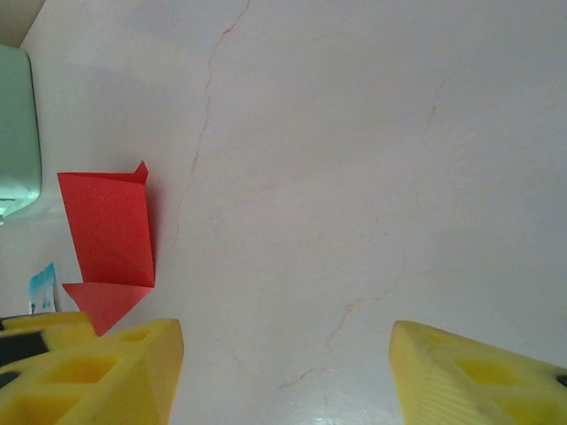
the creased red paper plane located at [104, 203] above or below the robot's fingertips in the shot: above
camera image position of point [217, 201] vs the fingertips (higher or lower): higher
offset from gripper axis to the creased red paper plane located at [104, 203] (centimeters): left by 15.6, down by 5.5
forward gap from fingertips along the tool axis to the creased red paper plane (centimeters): 20.1
